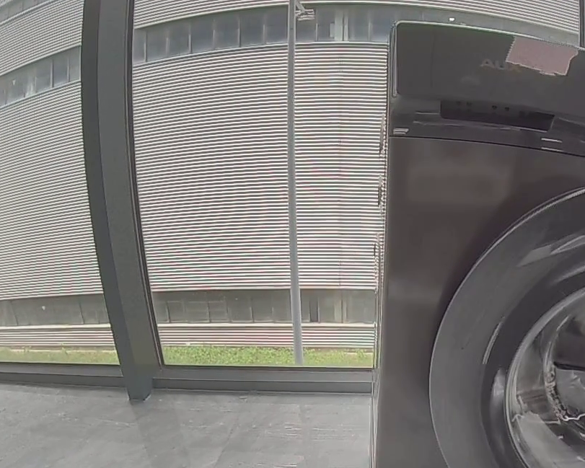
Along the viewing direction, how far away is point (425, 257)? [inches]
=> 16 in.
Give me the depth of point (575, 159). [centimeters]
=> 34 cm.
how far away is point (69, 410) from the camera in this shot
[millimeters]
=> 1156 mm.
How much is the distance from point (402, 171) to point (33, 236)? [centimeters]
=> 144 cm.
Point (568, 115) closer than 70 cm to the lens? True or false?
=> True.
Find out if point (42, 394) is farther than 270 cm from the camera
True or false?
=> False.
